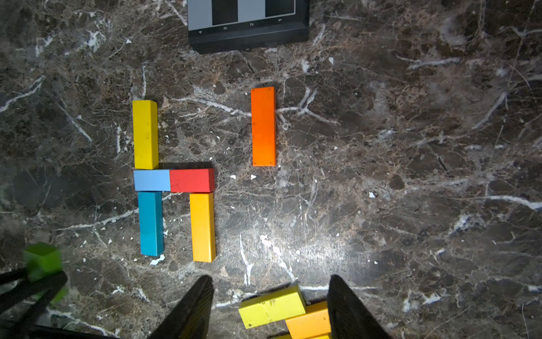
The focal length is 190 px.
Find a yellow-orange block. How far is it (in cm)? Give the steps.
Position in the image: (202, 228)
Edge pixels: (201, 193), (204, 262)
Span in pixels = √((204 − 201)² + (262 − 193)²) = 69 px
Real span ≈ 9.0 cm
Depth = focal length × real span / span in pixels = 190 × 9.0 / 69 = 24.8 cm
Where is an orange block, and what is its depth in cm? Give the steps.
Position in the image: (263, 126)
Edge pixels: (252, 127), (275, 126)
Span in pixels = √((275 − 252)² + (127 − 126)²) = 23 px
Real span ≈ 3.0 cm
Depth = focal length × real span / span in pixels = 190 × 3.0 / 23 = 24.8 cm
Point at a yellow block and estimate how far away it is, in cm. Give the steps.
Position in the image: (144, 134)
Edge pixels: (133, 135), (158, 134)
Span in pixels = √((158 − 133)² + (135 − 134)²) = 25 px
Real span ≈ 3.4 cm
Depth = focal length × real span / span in pixels = 190 × 3.4 / 25 = 25.8 cm
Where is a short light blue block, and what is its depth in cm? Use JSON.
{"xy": [151, 180], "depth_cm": 27.2}
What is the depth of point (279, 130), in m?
0.244
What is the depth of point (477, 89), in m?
0.199
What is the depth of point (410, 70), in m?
0.210
